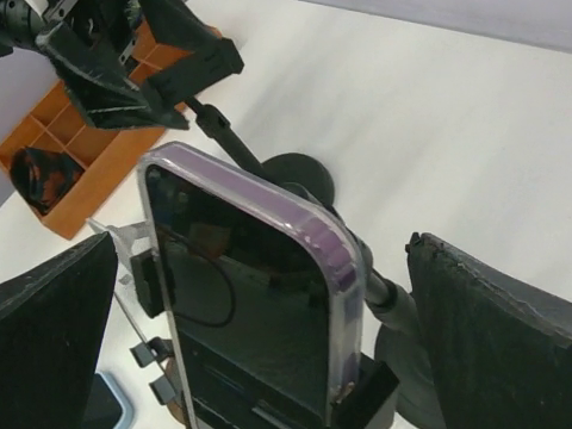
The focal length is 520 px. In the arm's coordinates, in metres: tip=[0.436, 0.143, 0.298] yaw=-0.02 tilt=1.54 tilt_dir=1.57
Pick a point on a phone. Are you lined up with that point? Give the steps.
Phone: pixel (260, 261)
Going straight down, the gripper lands at: (261, 243)
Offset right in the picture ≈ 0.003 m
Offset up in the picture ≈ -0.010 m
Picture right, in the arm's axes = (cos(yaw), sin(yaw)) = (cos(-0.02), sin(-0.02)) = (1.000, -0.020)
Picture up, in the arm's axes = (-sin(yaw), cos(yaw)) = (0.020, 1.000)
Move = offset right · picture right + offset up · picture up = 0.003 · (1.000, -0.020) + (-0.010) · (0.020, 1.000) = (0.003, -0.010) m
Goal = tip + move = (0.436, 0.143) + (0.003, -0.010) = (0.439, 0.133) m
Length of the move = √(0.003² + (-0.010)²) = 0.010 m
Lined up (within 0.02 m)? 0.010 < 0.02, so yes
